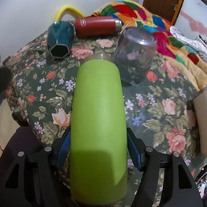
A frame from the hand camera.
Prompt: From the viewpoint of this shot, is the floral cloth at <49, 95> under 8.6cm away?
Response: nope

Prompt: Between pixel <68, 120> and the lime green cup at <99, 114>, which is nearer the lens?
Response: the lime green cup at <99, 114>

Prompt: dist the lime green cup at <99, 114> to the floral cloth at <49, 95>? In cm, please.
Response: 12.8cm

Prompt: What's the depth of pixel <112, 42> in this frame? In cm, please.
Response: 22.8cm

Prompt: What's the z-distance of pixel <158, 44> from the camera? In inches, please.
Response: 14.0in

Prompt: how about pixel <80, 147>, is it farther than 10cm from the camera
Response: nope

